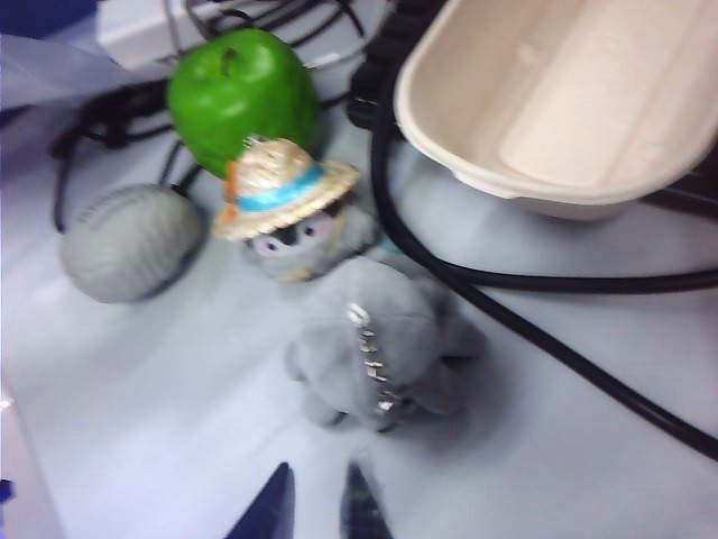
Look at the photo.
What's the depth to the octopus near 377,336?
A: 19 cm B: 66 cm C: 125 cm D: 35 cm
A
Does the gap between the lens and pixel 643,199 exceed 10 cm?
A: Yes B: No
A
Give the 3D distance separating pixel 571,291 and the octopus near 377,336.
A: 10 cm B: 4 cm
A
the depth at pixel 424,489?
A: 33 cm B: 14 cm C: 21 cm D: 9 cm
C
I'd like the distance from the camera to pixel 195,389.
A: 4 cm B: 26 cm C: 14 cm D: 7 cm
B
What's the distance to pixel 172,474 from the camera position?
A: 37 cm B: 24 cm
B
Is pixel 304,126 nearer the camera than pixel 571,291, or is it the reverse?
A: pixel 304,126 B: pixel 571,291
B
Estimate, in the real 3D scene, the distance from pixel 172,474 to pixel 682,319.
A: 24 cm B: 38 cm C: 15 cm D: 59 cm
A
